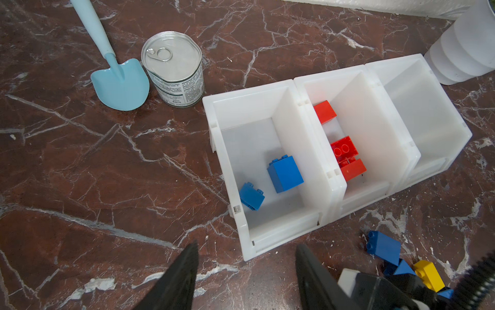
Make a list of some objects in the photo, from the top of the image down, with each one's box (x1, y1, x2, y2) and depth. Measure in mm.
light blue toy shovel: [71, 0, 150, 111]; 268 mm
metal tin can: [141, 31, 204, 108]; 234 mm
white plastic bin: [365, 54, 472, 190]; 281 mm
white plastic bin: [294, 65, 420, 216]; 264 mm
white plastic bin: [203, 80, 346, 260]; 284 mm
red toy brick: [314, 100, 337, 125]; 297 mm
red toy brick: [331, 136, 358, 164]; 281 mm
blue toy brick: [267, 155, 304, 193]; 239 mm
red toy brick: [341, 158, 367, 182]; 257 mm
blue toy brick: [239, 182, 265, 211]; 223 mm
blue toy brick: [367, 231, 401, 266]; 252 mm

